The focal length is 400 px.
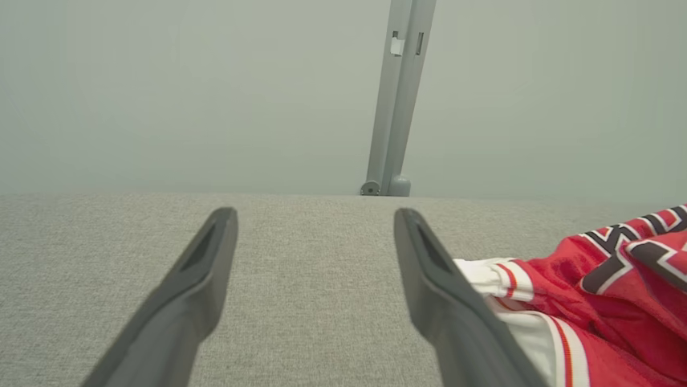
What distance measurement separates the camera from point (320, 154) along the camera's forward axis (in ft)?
2.304

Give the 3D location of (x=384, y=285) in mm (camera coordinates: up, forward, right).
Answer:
(-68, 292, 30)

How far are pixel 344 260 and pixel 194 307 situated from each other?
0.245m

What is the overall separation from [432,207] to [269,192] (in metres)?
0.378

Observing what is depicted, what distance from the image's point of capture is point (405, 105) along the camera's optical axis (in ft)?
2.279

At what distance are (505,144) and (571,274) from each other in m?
0.533

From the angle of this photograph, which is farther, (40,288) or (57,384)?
(40,288)

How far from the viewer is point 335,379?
0.720ft

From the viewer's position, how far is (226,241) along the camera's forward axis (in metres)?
0.091

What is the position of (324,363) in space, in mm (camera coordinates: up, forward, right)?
(-100, 228, -11)

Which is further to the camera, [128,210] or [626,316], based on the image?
[128,210]

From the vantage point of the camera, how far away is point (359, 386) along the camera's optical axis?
218 millimetres

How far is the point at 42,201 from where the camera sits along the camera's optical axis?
1.176ft

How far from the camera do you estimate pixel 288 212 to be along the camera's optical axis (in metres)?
0.381

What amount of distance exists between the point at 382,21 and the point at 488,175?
361 millimetres

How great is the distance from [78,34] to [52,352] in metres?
0.530

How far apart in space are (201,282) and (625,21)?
824 mm

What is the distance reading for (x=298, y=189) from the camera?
0.730 meters

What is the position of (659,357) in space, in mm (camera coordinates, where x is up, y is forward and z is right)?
(-92, 229, 176)

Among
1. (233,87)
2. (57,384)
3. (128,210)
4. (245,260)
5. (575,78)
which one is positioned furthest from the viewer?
(575,78)

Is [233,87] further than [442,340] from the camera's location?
Yes

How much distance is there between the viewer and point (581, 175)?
31.78 inches

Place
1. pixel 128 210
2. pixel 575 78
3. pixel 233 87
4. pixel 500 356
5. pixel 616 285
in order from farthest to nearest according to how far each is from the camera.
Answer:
pixel 575 78 > pixel 233 87 > pixel 128 210 > pixel 616 285 > pixel 500 356
